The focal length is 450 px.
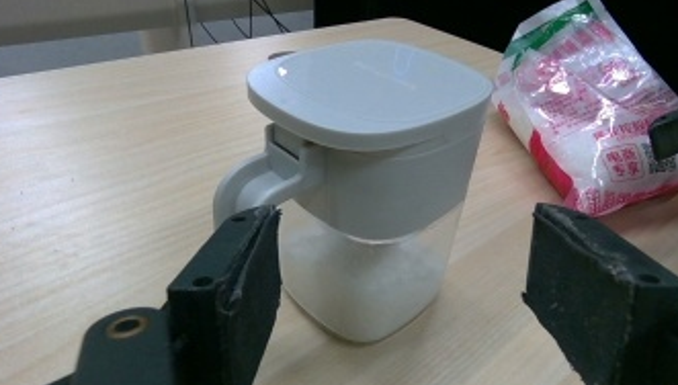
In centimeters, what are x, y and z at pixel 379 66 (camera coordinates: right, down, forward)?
(1.7, -5.1, 18.0)

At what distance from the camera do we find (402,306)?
7.76 inches

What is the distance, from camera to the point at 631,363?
6.6cm

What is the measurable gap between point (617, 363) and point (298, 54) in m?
0.156

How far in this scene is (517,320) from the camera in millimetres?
219

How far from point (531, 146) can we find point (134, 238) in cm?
28.0

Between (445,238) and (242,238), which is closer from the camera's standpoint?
(242,238)

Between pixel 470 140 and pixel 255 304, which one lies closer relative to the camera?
pixel 255 304

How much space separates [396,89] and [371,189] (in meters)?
0.040

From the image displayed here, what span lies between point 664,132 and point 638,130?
0.166 feet

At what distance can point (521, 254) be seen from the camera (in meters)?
0.259

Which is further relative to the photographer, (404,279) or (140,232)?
(140,232)

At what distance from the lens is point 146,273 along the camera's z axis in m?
0.236

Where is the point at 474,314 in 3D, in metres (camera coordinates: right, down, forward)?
(0.069, 0.062, 0.221)

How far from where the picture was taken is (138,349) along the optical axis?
63mm

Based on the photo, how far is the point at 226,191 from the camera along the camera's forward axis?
0.155 meters

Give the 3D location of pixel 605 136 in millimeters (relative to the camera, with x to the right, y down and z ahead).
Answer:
(181, -38, 289)

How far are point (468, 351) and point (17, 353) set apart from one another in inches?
7.77

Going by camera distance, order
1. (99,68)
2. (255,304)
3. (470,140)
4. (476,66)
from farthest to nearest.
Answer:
(476,66), (99,68), (470,140), (255,304)

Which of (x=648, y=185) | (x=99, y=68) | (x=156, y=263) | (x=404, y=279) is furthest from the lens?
(x=99, y=68)

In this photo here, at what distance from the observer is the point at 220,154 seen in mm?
335

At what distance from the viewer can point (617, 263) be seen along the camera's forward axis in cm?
7.0

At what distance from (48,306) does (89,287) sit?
0.018 metres
